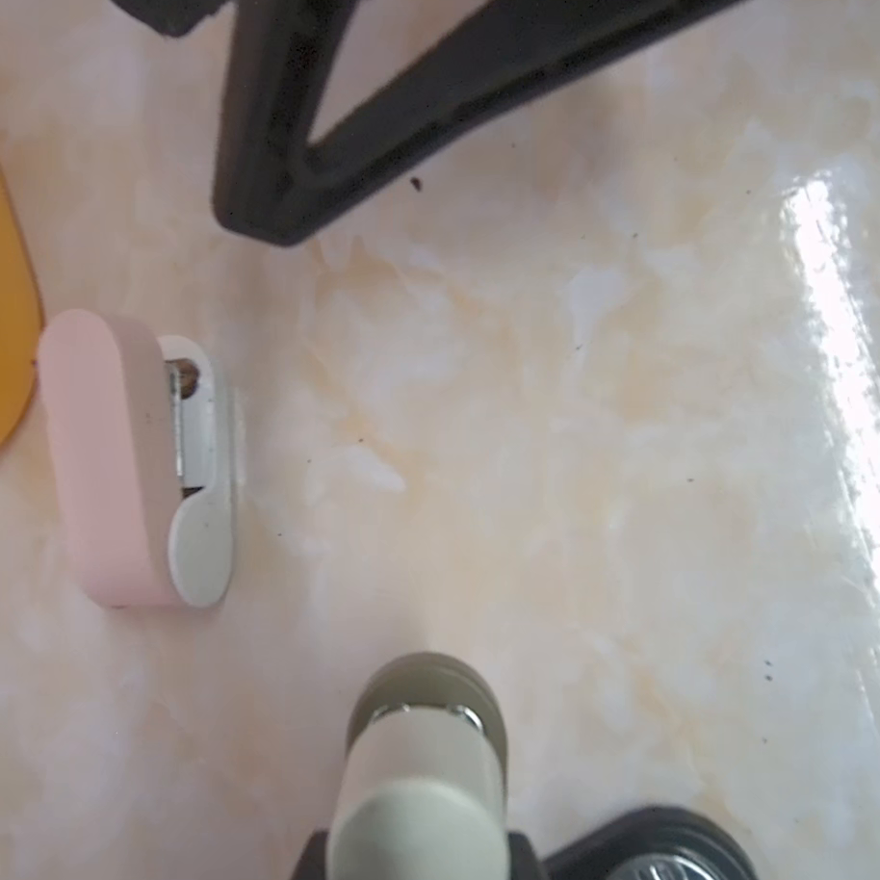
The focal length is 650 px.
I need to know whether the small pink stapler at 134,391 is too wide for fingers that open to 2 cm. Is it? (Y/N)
Y
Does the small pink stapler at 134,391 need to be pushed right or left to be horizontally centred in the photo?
Right
